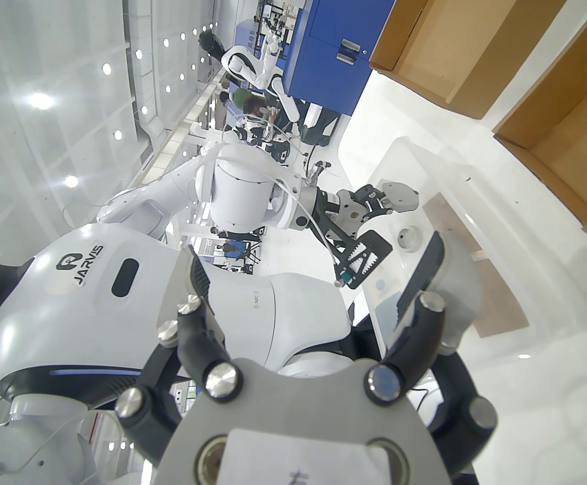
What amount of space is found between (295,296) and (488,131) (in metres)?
0.44

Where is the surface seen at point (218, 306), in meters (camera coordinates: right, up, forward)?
(-0.158, -0.142, 0.423)

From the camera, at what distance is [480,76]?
0.857 ft

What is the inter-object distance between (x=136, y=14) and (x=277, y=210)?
5.77m

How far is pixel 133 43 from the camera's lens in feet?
12.23

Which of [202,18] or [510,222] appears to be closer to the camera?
[510,222]

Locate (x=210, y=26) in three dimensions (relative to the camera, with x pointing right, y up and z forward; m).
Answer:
(-2.335, 5.339, 5.269)

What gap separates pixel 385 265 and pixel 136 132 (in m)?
6.13

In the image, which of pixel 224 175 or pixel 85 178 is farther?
pixel 85 178

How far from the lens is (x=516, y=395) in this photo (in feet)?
0.74

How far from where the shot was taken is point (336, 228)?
10.20 inches

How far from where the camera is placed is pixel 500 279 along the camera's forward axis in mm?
262

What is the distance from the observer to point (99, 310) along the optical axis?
0.926 feet

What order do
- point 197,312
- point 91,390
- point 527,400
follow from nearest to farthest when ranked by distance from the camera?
point 197,312, point 527,400, point 91,390

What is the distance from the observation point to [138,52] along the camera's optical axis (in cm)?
380.2

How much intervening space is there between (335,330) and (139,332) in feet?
1.24

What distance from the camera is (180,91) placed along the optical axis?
5.27m

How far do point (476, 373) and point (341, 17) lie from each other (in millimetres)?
1438

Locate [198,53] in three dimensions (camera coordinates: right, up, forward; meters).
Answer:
(-2.639, 4.644, 5.344)

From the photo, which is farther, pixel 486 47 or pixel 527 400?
pixel 486 47

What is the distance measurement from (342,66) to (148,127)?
5232 millimetres

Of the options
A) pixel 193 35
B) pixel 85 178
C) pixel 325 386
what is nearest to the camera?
pixel 325 386

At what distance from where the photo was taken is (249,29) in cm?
422.0
